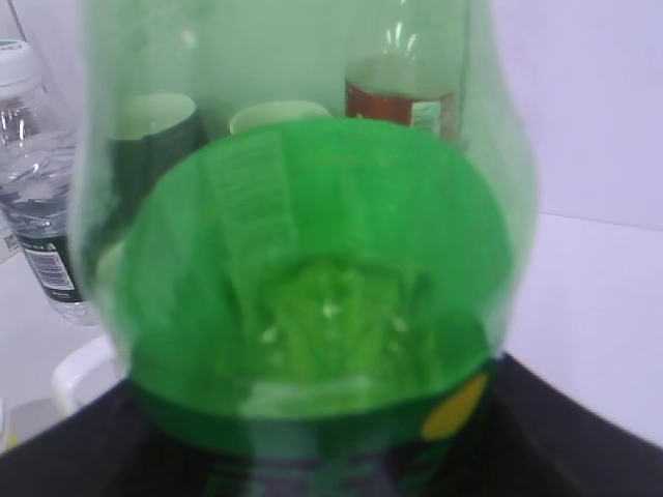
At what distance from the camera does the spot at pixel 130,407 appear? Answer in a sentence. -> The distance from the camera to the spot at pixel 130,407 is 88 mm.
dist the spot at pixel 13,414 to the spot at pixel 489,415? Answer in a sentence. -> The actual distance between the spot at pixel 13,414 and the spot at pixel 489,415 is close to 361 mm.
Report the depth value at the spot at pixel 13,414. Answer in a sentence. -> By my estimate, the spot at pixel 13,414 is 349 mm from the camera.
distance from camera to the spot at pixel 511,341? Answer in a sentence. -> The spot at pixel 511,341 lies at roughly 95 mm from the camera.
Find out if the spot at pixel 502,30 is farther than 900 mm from the camera -> No.
What distance is the spot at pixel 489,415 from the camera at? Answer in a sentence. -> From the lens, the spot at pixel 489,415 is about 103 mm away.
distance camera the spot at pixel 544,142
Answer in a sentence. -> In this image, the depth of the spot at pixel 544,142 is roughly 437 mm.
